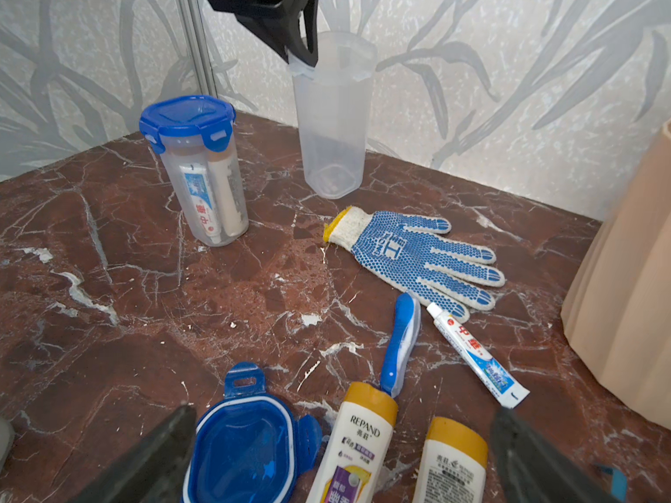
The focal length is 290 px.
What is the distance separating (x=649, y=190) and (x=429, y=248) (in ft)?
0.674

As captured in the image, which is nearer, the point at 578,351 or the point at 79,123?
the point at 578,351

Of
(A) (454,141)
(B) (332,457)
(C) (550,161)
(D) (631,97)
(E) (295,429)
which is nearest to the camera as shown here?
(B) (332,457)

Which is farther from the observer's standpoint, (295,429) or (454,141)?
(454,141)

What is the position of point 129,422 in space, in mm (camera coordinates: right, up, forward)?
(-164, -127, 237)

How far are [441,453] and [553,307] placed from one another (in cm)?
22.0

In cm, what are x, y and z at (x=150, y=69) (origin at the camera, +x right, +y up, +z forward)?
(-40.5, 37.1, 65.1)

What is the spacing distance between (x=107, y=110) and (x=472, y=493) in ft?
2.667

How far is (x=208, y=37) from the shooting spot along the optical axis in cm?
68.6

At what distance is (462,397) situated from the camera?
255 mm

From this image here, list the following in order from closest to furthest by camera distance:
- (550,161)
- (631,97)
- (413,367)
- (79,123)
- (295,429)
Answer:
1. (295,429)
2. (413,367)
3. (631,97)
4. (550,161)
5. (79,123)

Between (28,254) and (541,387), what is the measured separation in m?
0.578

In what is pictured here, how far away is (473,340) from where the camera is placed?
276 mm

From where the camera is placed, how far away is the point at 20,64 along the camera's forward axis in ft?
1.604

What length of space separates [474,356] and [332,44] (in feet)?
1.023

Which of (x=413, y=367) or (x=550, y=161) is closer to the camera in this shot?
(x=413, y=367)

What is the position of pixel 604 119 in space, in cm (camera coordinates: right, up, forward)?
(38.0, 17.4, 40.8)

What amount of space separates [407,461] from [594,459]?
5.80 inches

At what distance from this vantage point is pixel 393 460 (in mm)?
221

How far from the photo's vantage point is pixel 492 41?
16.90 inches

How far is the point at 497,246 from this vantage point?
1.290 feet

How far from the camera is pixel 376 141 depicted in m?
0.609

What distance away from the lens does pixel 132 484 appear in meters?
0.068
